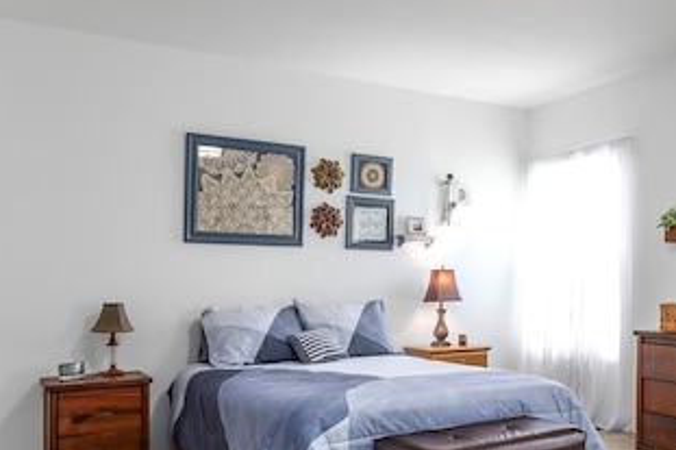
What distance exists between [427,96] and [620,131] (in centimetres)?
157

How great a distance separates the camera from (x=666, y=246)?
4.69m

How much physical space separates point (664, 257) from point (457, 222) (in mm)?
1736

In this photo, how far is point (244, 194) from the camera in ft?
16.5

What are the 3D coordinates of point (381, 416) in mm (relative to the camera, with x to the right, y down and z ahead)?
(188, 820, 2936)

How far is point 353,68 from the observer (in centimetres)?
523

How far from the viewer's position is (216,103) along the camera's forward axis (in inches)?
199

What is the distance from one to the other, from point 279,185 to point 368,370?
1.72 m

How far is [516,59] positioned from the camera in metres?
4.86

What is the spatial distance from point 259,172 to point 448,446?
289cm

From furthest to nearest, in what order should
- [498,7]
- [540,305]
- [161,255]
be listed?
[540,305], [161,255], [498,7]

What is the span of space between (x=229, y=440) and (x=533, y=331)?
319 cm

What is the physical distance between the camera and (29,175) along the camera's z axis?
15.0 ft

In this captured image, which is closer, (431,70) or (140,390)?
(140,390)

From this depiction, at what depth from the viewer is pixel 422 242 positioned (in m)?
5.62

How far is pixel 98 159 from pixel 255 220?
1.03m

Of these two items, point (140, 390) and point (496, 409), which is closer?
point (496, 409)

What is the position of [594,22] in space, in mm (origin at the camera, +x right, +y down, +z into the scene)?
(1527, -1194, 4127)

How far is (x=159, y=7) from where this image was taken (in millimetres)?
4282

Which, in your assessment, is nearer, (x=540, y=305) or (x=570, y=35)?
(x=570, y=35)

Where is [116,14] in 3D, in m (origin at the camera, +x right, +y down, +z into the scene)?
(-1.22, -1.18, 4.42)

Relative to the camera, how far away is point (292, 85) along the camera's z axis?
5.31 metres

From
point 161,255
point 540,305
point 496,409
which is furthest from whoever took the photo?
point 540,305
